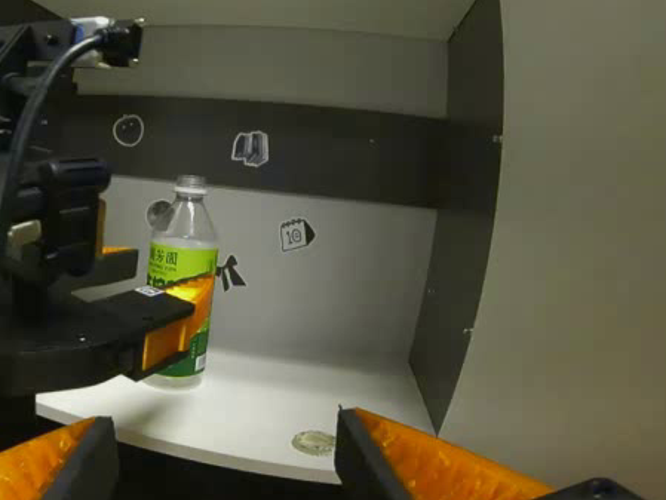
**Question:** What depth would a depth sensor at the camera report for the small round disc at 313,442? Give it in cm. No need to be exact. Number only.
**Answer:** 34

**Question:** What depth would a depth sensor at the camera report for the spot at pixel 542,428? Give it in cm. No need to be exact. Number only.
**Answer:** 18

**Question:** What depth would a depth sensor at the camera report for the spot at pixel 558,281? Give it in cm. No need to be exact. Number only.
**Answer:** 20

